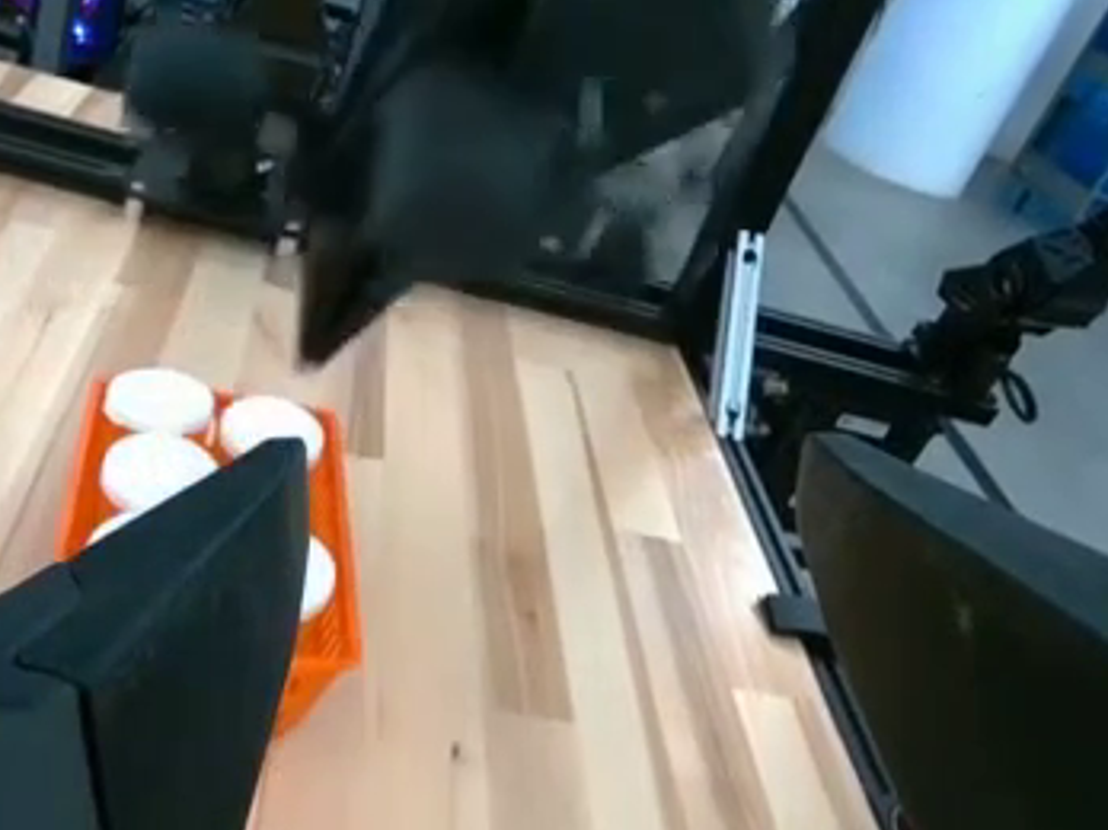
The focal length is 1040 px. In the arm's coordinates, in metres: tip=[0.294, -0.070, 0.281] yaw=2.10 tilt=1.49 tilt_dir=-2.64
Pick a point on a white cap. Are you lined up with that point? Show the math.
White cap: pixel (154, 464)
Going straight down, the gripper lands: below the image
Gap right in the image ≈ -0.074 m
Gap up in the image ≈ 0.255 m
Image right, in the arm's axes = (cos(yaw), sin(yaw)) = (cos(2.10), sin(2.10)) = (-0.505, 0.863)
Image up, in the arm's axes = (-sin(yaw), cos(yaw)) = (-0.863, -0.505)
Move = gap right × image right + gap up × image up = -0.074 × (-0.505, 0.863) + 0.255 × (-0.863, -0.505) = (-0.183, -0.193) m
New position = tip + move = (0.294, -0.070) + (-0.183, -0.193) = (0.111, -0.263) m
Length of the move = √((-0.183)² + (-0.193)²) = 0.266 m
Lined up (within 0.02 m)? 0.266 ≥ 0.02, so no
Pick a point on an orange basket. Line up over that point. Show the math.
Orange basket: pixel (330, 633)
Going straight down, the gripper lands: below the image
Gap right in the image ≈ 0.009 m
Gap up in the image ≈ 0.208 m
Image right, in the arm's axes = (cos(yaw), sin(yaw)) = (cos(2.10), sin(2.10)) = (-0.505, 0.863)
Image up, in the arm's axes = (-sin(yaw), cos(yaw)) = (-0.863, -0.505)
Move = gap right × image right + gap up × image up = 0.009 × (-0.505, 0.863) + 0.208 × (-0.863, -0.505) = (-0.184, -0.097) m
New position = tip + move = (0.294, -0.070) + (-0.184, -0.097) = (0.110, -0.167) m
Length of the move = √((-0.184)² + (-0.097)²) = 0.208 m
Already lined up (within 0.02 m)? 0.208 ≥ 0.02, so no
